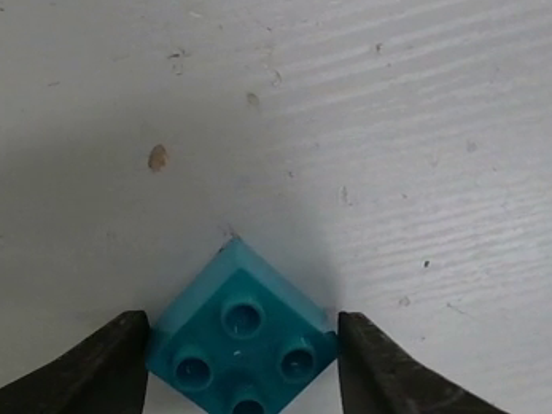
Operator: For this image, determine the depth of the point at (x=357, y=296). Give it in m.
Robot: 0.153
Operator: how about the worktop at (x=465, y=105), is it farther than 0.29 m from the camera
True or false?
Robot: False.
Operator: Estimate the camera's range to the square teal brick at (x=237, y=354). Give it in m.
Robot: 0.131
Operator: What's the distance from my viewpoint to the point at (x=314, y=282), in m?
Robot: 0.150
Operator: What is the distance between the camera and the point at (x=462, y=244), in m?
Robot: 0.152
Operator: I want to know how far the point at (x=185, y=70) is from the camera. Give it in m.
Robot: 0.135
Operator: So how far away from us is the point at (x=62, y=228) in this picture, in m?
Robot: 0.140
